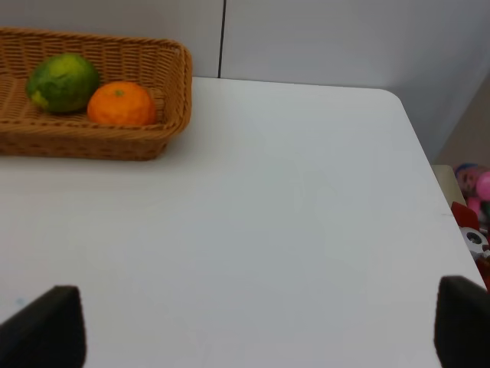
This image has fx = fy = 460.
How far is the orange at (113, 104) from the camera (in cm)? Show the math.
Actual span ~ 7.4 cm
Endpoints: (88, 104), (155, 104)
Apparent span = 155 - 88 = 67 px
Depth = focal length * actual span / apparent span = 460 * 7.4 / 67 = 50.8 cm
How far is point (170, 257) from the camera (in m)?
0.46
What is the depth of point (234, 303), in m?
0.42
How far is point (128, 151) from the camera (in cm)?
52.4
